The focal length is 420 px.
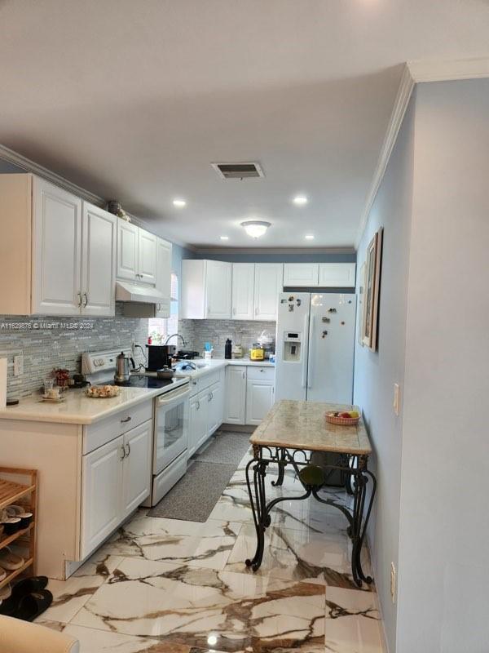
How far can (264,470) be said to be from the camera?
253 centimetres

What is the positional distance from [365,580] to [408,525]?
99cm

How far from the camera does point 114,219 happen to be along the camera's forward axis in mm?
3221

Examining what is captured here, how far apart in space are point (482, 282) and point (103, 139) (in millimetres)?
2049

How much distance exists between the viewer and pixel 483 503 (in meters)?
1.57

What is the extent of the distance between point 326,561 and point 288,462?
2.11ft

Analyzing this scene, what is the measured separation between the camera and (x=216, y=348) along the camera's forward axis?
6.09 meters

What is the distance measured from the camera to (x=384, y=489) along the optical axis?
2107 millimetres

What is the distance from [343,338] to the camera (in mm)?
4926

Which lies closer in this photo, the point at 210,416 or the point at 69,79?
the point at 69,79

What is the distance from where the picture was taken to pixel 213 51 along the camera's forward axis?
5.09 ft

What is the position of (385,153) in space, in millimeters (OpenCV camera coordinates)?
(788, -960, 2355)

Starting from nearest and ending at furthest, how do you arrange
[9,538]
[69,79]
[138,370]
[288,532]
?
[69,79] < [9,538] < [288,532] < [138,370]

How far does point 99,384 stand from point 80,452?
3.95ft

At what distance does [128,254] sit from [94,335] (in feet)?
2.39

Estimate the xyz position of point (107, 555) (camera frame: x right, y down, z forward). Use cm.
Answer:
(-83, 139, 256)

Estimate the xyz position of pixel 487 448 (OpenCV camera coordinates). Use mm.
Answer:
(897, 449, 1560)

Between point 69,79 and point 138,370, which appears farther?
point 138,370

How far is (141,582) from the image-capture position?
2.30 meters

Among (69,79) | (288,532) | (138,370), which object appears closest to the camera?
(69,79)

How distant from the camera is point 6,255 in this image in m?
2.35

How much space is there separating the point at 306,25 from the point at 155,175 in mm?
1744

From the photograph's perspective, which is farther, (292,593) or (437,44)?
(292,593)
